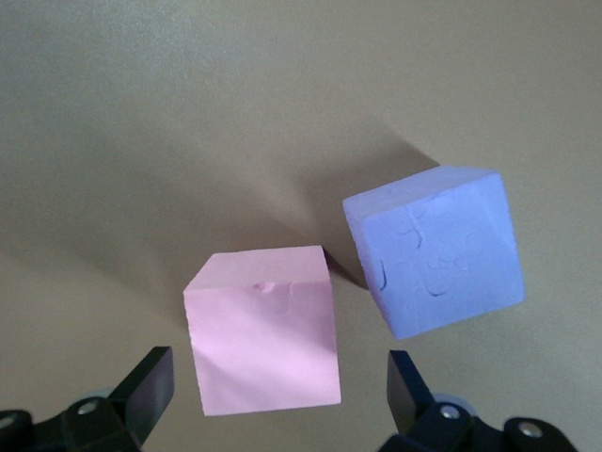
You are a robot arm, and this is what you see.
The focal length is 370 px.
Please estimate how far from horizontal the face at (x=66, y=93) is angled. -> Approximately 0 degrees
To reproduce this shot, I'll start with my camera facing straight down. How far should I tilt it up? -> Approximately 11 degrees
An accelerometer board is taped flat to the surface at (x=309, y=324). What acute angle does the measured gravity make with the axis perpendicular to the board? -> Approximately 2 degrees
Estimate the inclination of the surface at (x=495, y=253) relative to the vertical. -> Approximately 88 degrees
